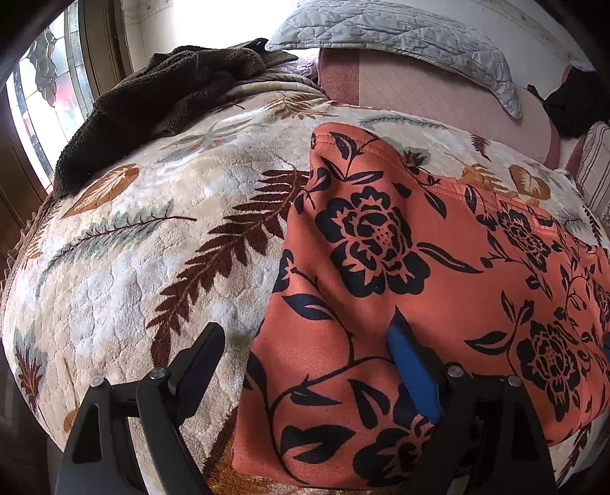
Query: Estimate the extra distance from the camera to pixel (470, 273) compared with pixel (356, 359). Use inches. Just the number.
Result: 1.3
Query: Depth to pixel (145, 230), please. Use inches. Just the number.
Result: 7.1
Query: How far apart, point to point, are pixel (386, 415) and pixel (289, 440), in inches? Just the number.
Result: 1.5
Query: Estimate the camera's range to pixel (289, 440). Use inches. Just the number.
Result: 2.8
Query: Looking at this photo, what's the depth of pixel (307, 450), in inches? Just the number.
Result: 2.7
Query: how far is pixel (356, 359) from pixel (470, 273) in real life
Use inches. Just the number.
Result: 3.8
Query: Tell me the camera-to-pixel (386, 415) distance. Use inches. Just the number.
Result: 2.9
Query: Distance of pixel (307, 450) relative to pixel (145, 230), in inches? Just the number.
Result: 8.3
